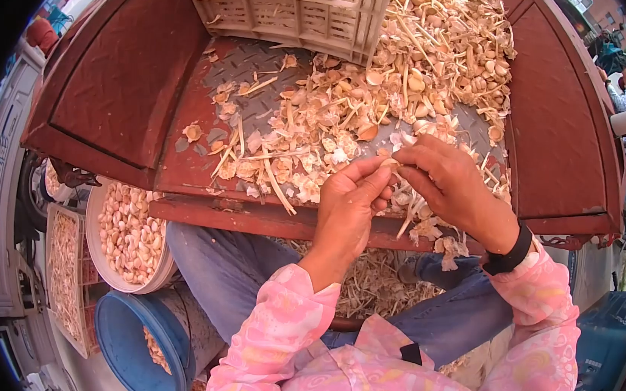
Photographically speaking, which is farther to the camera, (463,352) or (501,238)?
(463,352)

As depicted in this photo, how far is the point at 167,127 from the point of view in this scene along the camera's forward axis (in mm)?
300

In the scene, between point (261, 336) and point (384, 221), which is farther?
point (384, 221)

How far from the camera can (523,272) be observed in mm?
162

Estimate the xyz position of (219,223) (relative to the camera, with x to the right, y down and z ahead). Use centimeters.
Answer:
(-12.7, 3.7, 29.6)

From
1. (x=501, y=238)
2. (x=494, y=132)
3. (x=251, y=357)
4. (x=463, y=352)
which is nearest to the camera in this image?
(x=501, y=238)

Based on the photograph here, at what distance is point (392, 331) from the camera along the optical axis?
0.334 meters

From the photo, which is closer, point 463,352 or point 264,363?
point 264,363

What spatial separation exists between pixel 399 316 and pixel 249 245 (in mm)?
314

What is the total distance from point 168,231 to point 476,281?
20.93 inches

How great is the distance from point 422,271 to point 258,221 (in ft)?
1.545

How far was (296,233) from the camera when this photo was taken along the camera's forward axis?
1.004 ft

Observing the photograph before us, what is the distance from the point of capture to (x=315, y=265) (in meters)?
0.214

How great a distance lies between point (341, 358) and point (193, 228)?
29.0cm

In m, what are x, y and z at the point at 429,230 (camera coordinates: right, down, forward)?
(0.170, 0.050, 0.308)

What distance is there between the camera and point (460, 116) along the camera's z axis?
341mm

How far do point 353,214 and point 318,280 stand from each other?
0.238ft

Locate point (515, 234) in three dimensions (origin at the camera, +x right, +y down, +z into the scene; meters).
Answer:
(0.209, 0.037, 0.171)

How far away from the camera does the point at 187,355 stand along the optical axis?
355mm

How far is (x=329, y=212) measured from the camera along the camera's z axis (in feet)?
0.736

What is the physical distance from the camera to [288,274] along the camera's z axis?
0.734 feet

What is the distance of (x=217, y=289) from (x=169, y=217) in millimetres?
134

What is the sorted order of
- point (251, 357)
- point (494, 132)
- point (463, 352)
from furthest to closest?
point (494, 132) > point (463, 352) > point (251, 357)
